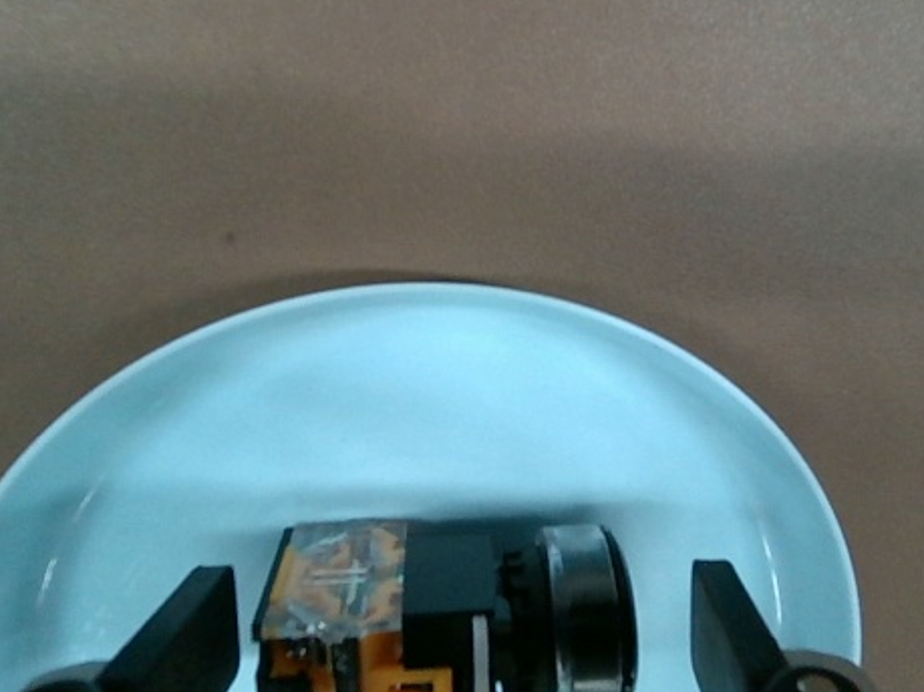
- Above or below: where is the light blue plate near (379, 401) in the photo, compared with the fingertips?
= above
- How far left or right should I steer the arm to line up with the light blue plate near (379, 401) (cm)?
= left by 1.8
